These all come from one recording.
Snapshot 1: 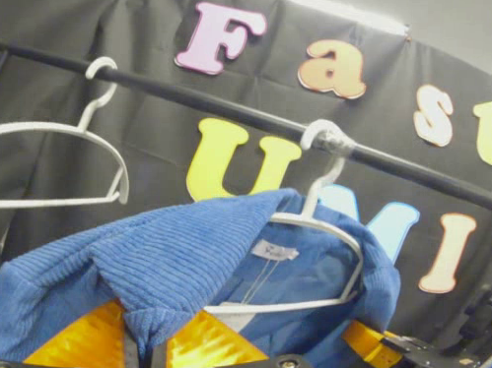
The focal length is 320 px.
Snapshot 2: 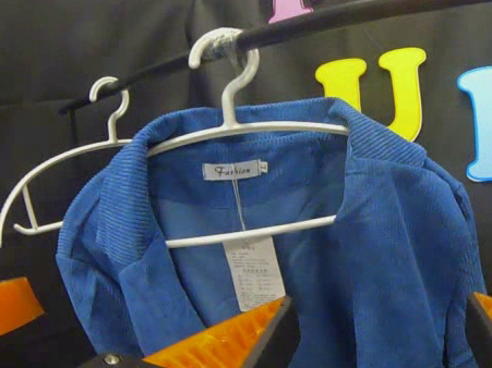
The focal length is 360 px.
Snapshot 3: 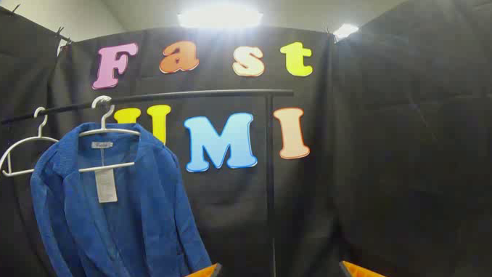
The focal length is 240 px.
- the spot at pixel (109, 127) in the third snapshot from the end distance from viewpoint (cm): 101
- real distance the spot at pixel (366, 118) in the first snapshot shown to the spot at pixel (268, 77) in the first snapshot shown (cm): 40
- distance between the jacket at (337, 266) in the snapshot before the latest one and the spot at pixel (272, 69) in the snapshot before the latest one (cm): 88
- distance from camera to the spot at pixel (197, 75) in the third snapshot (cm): 123
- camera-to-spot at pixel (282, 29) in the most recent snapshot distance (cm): 136
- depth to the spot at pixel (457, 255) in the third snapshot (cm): 42
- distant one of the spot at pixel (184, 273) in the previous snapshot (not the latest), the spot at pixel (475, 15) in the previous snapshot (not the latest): spot at pixel (475, 15) in the previous snapshot (not the latest)
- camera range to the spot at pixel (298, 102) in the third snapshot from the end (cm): 106
